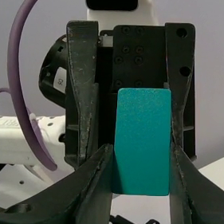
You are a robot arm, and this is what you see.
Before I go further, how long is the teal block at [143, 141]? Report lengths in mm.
Somewhere around 49 millimetres.
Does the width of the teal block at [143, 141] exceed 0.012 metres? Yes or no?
yes
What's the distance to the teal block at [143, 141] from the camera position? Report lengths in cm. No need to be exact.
Roughly 14 centimetres.
